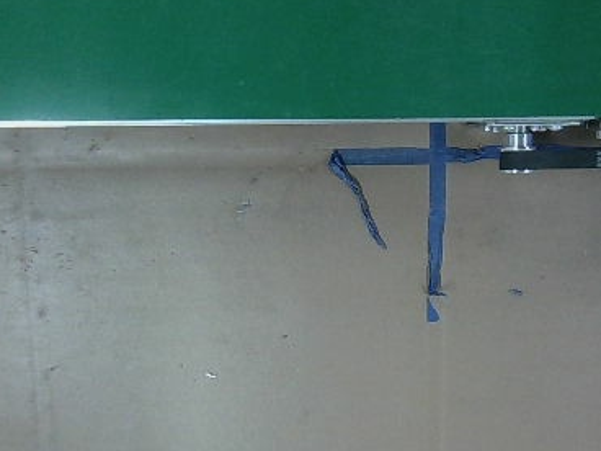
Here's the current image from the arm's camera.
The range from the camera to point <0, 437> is 18.9 in.
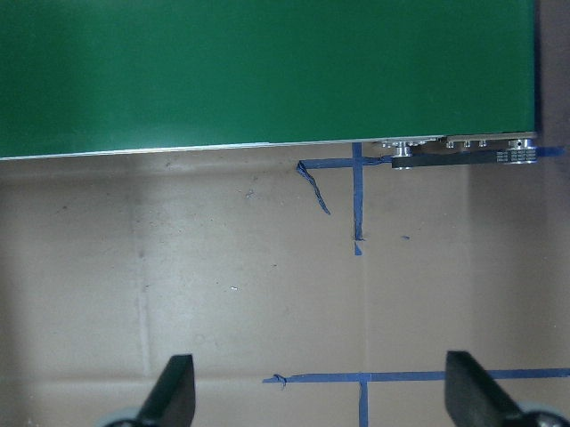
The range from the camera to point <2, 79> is 15.3 in.
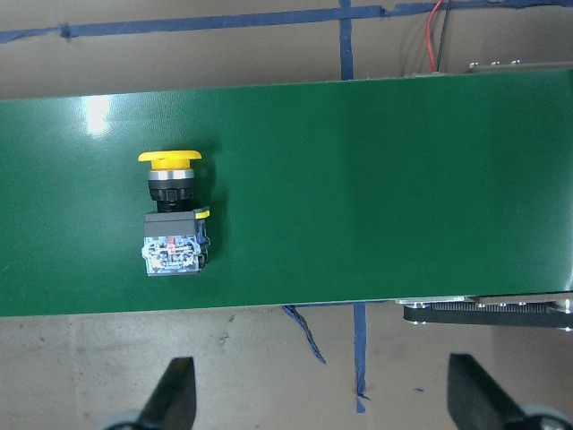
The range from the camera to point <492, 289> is 11.2 in.
